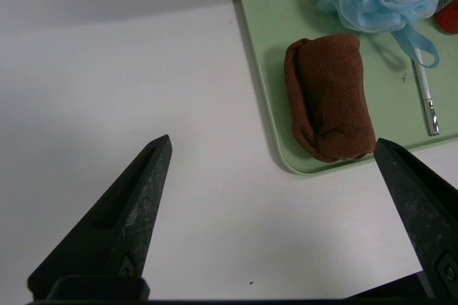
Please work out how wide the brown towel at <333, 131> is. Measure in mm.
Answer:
Best guess: 73 millimetres.
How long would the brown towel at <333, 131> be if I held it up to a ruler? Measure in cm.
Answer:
About 12 centimetres, I think.
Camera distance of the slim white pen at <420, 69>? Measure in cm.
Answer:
It's about 35 centimetres away.
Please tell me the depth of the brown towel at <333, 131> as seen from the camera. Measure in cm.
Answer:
Close to 27 centimetres.
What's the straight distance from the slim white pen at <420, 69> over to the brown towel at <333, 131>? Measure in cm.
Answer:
I get 18 centimetres.
